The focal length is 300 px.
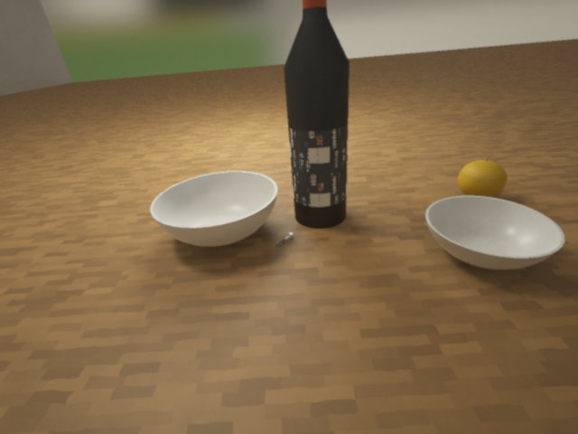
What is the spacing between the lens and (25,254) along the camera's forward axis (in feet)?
1.582

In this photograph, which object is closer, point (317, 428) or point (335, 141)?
point (317, 428)

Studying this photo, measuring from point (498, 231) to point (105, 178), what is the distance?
840mm

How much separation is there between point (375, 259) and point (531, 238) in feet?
0.651

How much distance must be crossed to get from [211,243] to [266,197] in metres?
0.138

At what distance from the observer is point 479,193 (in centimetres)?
49.7

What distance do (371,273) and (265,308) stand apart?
14.1 cm

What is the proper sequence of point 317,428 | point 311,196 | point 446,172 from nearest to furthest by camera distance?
point 317,428
point 311,196
point 446,172

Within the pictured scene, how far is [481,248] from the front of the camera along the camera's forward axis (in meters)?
0.402

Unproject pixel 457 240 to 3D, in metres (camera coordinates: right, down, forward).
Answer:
(0.237, 0.032, 0.422)

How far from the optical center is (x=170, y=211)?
494 millimetres

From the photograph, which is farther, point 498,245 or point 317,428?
point 498,245

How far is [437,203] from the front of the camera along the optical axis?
1.420 feet

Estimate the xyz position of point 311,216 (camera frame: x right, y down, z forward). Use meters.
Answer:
(0.035, -0.001, 0.474)

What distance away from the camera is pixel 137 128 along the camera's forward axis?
1248 millimetres

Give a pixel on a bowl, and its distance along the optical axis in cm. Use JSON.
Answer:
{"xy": [215, 207], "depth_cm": 54.6}

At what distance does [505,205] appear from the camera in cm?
42.2

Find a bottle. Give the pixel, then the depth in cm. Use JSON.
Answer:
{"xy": [318, 119], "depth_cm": 39.6}

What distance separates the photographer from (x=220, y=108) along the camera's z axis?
1532 mm
